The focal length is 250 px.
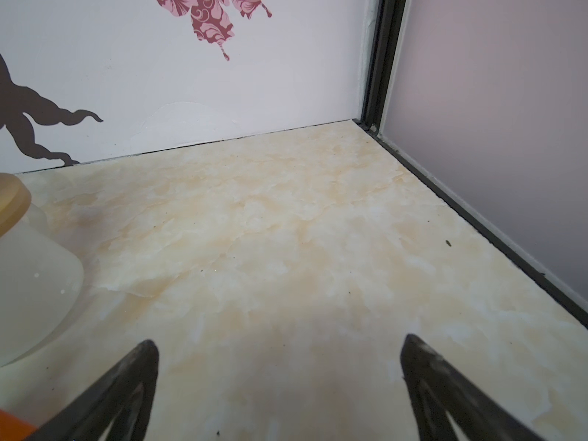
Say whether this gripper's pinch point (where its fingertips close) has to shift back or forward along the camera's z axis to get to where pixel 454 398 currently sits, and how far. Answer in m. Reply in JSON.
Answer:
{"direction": "back", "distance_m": 0.023}

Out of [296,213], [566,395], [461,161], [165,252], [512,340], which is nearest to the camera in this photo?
[566,395]

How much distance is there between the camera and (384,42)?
413mm

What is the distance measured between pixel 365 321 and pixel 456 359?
61 mm

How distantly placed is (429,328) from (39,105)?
0.582 m

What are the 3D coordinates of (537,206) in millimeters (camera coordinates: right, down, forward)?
(253, -15, 275)

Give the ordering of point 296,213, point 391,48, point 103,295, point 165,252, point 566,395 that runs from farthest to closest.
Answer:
point 391,48 > point 296,213 > point 165,252 > point 103,295 > point 566,395

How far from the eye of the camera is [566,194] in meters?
0.251

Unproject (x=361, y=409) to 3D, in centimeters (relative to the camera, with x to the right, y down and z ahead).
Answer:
(4.1, 10.8, 15.9)

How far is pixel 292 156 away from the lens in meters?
0.374

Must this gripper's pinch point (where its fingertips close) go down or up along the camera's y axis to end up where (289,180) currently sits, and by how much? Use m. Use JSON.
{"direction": "up", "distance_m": 0.098}

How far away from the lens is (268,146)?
0.398 metres

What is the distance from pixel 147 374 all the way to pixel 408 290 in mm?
195

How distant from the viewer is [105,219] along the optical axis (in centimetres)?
28.2

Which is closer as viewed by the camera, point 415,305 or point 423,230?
point 415,305

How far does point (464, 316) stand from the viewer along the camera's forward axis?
0.200 metres

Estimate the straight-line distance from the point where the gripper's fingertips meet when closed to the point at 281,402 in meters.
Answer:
0.089

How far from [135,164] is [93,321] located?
0.252m

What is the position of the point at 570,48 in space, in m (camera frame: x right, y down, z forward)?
(0.239, -0.140, 0.224)

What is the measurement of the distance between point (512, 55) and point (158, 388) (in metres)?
0.427

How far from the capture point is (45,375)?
171 mm

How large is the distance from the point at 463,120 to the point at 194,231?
1.188 ft

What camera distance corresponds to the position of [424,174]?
0.415 meters

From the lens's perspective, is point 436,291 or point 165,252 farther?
point 165,252

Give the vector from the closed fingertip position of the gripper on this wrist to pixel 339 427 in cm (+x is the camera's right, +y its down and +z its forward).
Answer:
(3.4, 6.8, 5.7)

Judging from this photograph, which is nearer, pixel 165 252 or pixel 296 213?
pixel 165 252

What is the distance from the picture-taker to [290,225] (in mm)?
271
